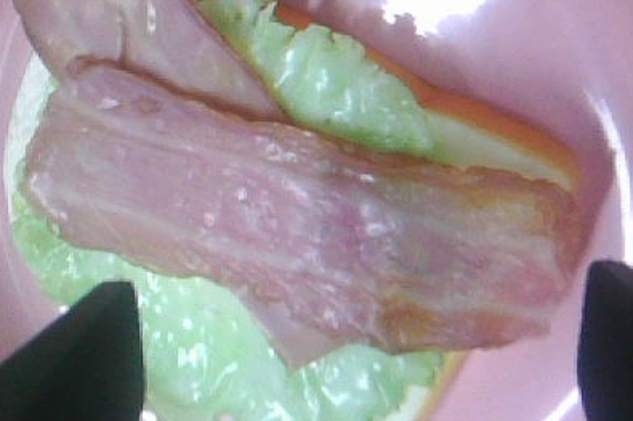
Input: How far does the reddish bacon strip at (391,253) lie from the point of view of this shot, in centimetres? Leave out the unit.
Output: 17.6
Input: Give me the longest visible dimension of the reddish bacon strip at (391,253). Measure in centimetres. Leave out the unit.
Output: 13.0
